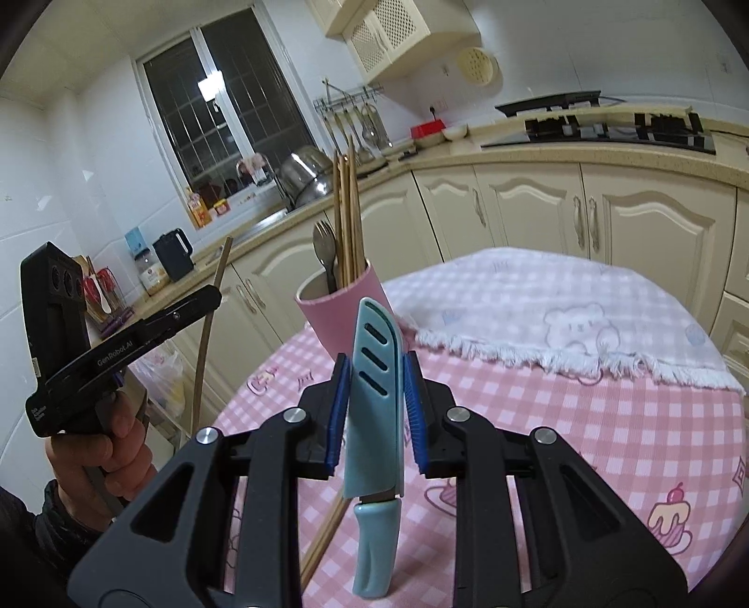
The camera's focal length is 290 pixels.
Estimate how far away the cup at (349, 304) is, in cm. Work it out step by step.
True size ≈ 7.5 cm
Endpoints: (312, 327), (381, 286)
Apparent size = √((381 - 312)² + (327 - 286)²) = 80 px
Depth = focal length · true size / apparent size = 290 · 7.5 / 80 = 27.2 cm
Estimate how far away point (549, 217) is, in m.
0.680
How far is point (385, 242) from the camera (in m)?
1.259
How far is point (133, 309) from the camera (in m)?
1.110
